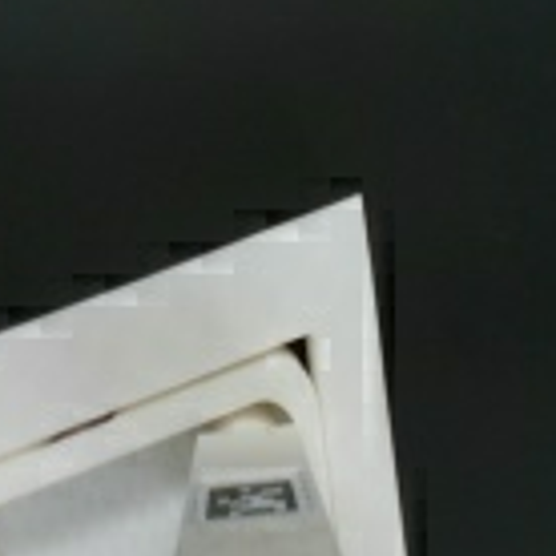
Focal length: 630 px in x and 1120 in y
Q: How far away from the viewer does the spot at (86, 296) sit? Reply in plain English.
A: The distance between the lens and the spot at (86, 296) is 217 mm.
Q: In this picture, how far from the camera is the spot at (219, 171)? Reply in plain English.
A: By my estimate, the spot at (219, 171) is 220 mm from the camera.
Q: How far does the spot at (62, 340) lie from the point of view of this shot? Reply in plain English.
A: From the lens, the spot at (62, 340) is about 191 mm away.
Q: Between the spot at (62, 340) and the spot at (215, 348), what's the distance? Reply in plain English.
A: distance from the spot at (62, 340) to the spot at (215, 348) is roughly 46 mm
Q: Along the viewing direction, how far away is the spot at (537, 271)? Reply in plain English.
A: From the lens, the spot at (537, 271) is about 226 mm away.
